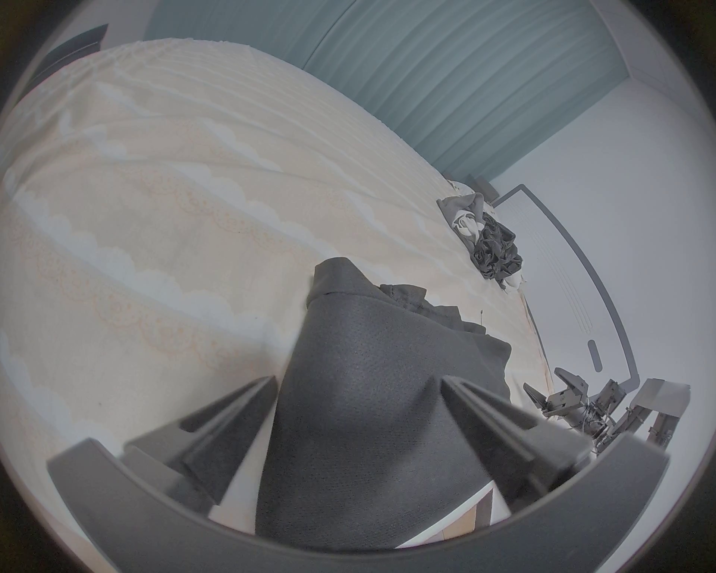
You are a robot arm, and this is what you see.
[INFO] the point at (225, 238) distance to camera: 10.0 cm
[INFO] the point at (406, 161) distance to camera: 59.1 cm
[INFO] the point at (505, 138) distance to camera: 108.0 cm
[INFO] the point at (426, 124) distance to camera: 111.7 cm
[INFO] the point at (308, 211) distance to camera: 15.2 cm
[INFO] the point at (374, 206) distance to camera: 22.9 cm
